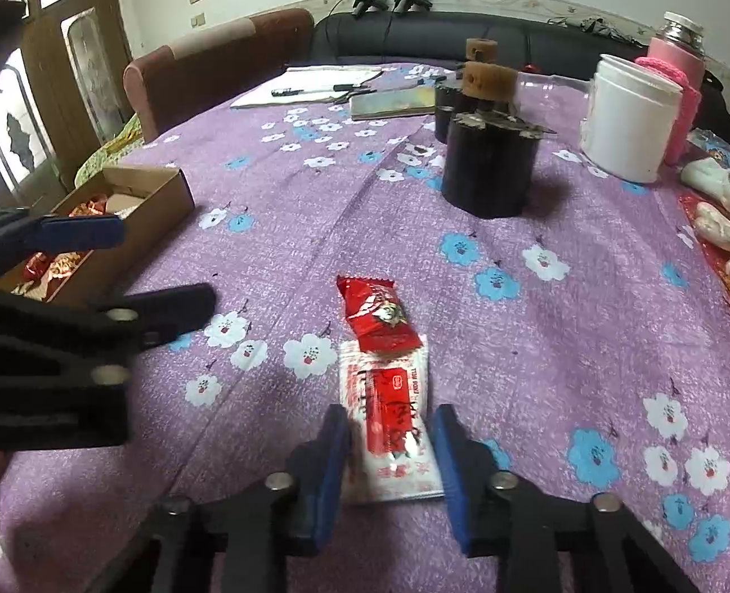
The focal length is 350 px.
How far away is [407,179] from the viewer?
0.774 feet

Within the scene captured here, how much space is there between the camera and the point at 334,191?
234mm

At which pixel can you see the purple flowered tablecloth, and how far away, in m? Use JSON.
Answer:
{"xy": [590, 338], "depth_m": 0.139}

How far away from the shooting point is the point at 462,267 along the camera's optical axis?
176 millimetres

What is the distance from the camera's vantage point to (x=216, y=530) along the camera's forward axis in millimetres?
61

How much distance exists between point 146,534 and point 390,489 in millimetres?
80

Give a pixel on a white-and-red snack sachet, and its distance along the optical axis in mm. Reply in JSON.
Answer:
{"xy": [387, 423], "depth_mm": 119}

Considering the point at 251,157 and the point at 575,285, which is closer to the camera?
the point at 575,285

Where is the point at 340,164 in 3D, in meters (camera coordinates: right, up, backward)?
(-0.020, 0.106, -0.263)

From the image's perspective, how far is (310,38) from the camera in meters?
1.283

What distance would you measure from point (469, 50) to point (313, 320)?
1.051 ft

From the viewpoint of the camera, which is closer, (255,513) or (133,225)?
(255,513)

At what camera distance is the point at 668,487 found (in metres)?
0.085

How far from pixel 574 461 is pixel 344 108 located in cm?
41.9

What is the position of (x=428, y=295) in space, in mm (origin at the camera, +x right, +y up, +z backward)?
(31, 1, -167)

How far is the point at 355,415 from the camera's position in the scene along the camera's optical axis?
0.125m

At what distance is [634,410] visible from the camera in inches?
4.40

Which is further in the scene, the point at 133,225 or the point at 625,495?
the point at 133,225

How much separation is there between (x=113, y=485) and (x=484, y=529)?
0.163 meters
